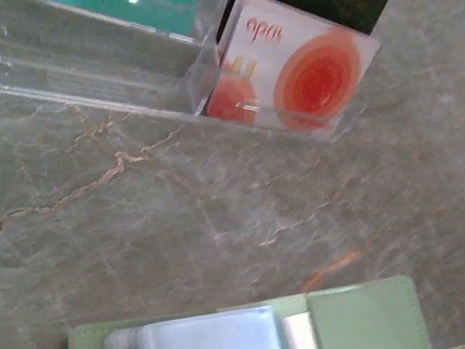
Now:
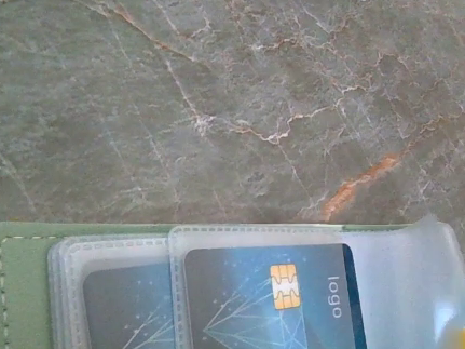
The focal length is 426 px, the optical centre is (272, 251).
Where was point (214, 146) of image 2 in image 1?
[225, 251]
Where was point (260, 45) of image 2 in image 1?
[257, 183]
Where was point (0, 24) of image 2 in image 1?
[109, 190]
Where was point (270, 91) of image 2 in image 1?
[263, 212]
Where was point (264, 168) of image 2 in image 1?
[258, 263]
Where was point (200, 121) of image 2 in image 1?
[217, 236]
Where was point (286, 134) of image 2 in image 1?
[274, 240]
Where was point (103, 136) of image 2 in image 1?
[159, 249]
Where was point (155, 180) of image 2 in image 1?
[189, 274]
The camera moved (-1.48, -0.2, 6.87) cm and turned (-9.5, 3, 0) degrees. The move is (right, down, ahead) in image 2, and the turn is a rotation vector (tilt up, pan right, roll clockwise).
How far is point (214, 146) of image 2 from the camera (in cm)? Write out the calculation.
In image 1: (225, 251)
Lens distortion: small
With the camera's turn undone = (225, 251) rotated by (9.5, -3, 0) degrees = (201, 179)
Shift in y = 179 - 146 = 33 px
Pixels from centre = 179 - 251 = -72 px
Depth = (focal length · move down - pixels from centre · move ahead) / shift = (426 · (-0.2) - (-72) · 6.87) / 33 = (-85.2 - (-494.64)) / 33 = 409.44 / 33 = 12.4 cm
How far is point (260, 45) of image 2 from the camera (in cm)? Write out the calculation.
In image 1: (257, 183)
Lens distortion: small
With the camera's turn undone = (257, 183) rotated by (9.5, -3, 0) degrees = (233, 108)
Shift in y = 108 - 45 = 63 px
Pixels from centre = 108 - 251 = -143 px
Depth = (focal length · move down - pixels from centre · move ahead) / shift = (426 · (-0.2) - (-143) · 6.87) / 63 = (-85.2 - (-982.41)) / 63 = 897.21 / 63 = 14.2 cm
